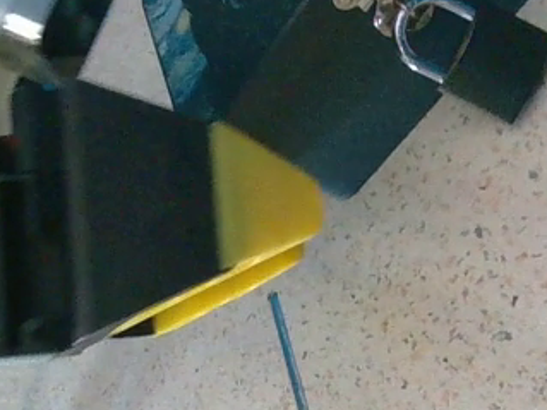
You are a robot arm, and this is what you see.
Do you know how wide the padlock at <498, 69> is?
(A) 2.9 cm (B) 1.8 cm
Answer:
A
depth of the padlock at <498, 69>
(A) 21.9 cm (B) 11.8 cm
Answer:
A
